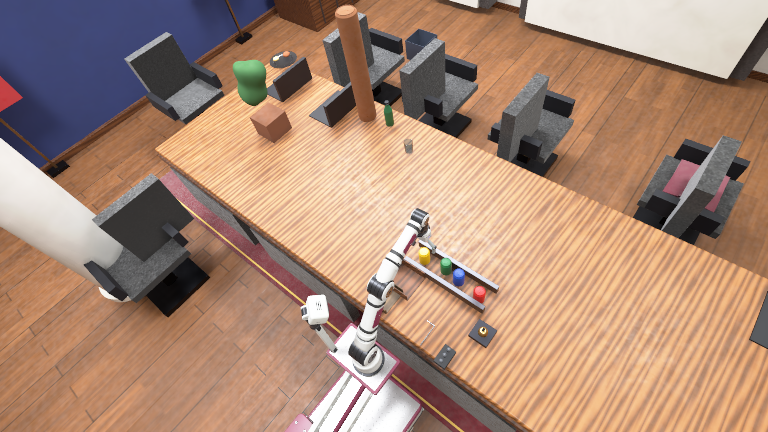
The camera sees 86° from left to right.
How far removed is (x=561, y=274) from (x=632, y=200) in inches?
61.28

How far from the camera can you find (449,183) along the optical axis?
9.266 feet

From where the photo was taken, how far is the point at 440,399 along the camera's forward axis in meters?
2.749

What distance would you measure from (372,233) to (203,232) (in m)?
1.948

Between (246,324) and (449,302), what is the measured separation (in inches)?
68.37

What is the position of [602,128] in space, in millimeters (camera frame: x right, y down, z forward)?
(2043, -818, 3897)

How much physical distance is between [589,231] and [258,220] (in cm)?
212.1

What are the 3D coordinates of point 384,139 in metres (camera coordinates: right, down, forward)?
(0.004, -0.576, 3.137)

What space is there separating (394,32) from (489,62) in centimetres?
132.2

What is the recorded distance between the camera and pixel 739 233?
3146 millimetres

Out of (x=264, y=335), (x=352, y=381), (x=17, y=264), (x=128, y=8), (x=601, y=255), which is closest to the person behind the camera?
(x=601, y=255)

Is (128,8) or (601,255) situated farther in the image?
(128,8)

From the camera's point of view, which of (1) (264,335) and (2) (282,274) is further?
(2) (282,274)

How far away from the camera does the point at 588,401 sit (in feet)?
6.514

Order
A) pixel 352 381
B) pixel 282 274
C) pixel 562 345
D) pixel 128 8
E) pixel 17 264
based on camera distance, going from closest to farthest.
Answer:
pixel 562 345 → pixel 352 381 → pixel 282 274 → pixel 17 264 → pixel 128 8

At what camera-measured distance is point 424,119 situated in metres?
4.200

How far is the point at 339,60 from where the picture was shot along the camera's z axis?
3.757 m

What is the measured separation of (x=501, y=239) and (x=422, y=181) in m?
0.675

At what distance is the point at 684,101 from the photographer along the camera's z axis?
395.3cm

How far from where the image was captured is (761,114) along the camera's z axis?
374.8 cm

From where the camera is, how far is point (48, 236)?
2.726 metres

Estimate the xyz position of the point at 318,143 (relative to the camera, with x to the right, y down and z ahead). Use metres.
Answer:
(-0.504, -0.557, 3.204)

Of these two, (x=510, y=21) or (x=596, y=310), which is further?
(x=510, y=21)
